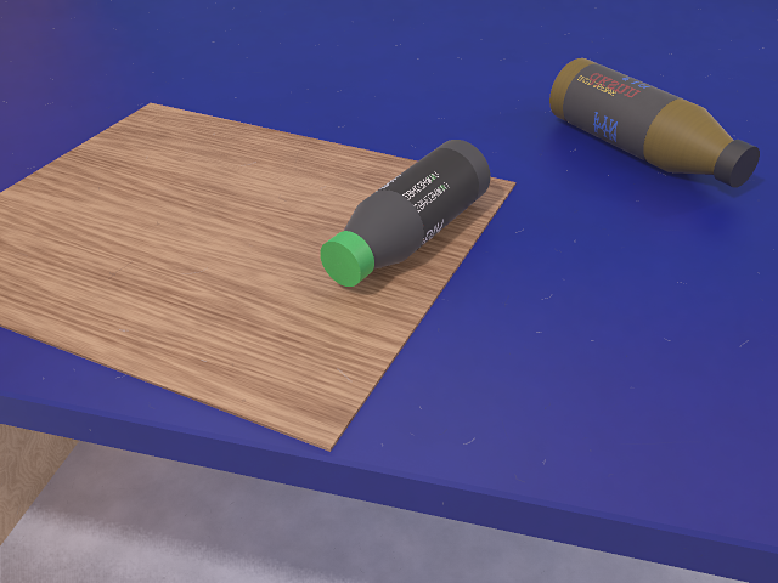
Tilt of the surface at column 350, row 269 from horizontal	90°
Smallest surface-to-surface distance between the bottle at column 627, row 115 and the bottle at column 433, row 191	12.2 centimeters
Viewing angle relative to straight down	52°
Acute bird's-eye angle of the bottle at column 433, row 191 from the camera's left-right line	54°
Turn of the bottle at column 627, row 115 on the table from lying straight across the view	55°
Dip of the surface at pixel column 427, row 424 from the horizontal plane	0°
